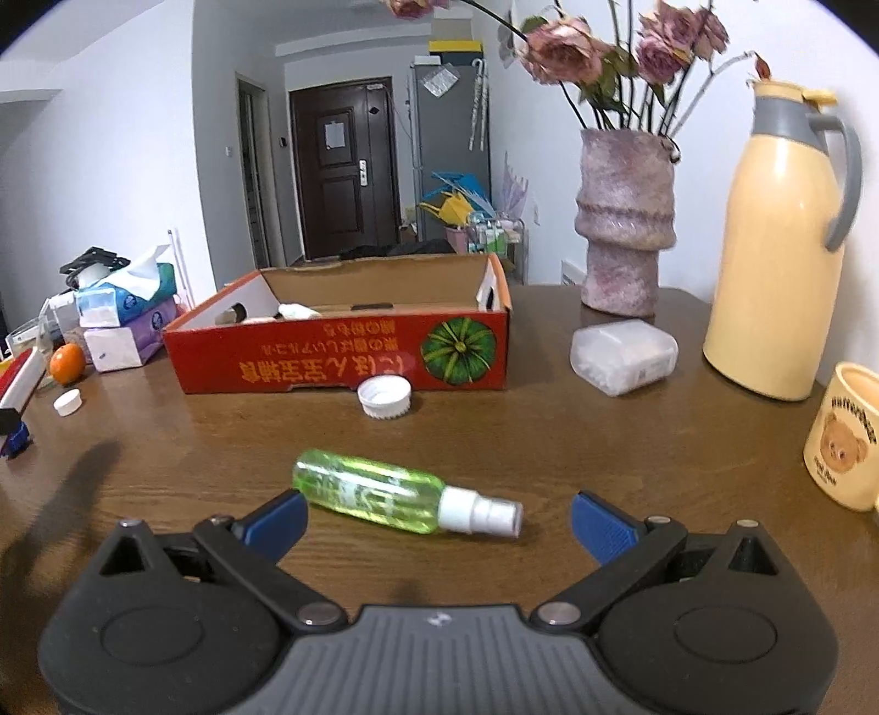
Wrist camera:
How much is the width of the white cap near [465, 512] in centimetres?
1.9 centimetres.
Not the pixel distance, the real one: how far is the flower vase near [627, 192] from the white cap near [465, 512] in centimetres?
42.0 centimetres.
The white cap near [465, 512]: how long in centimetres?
4.2 centimetres.
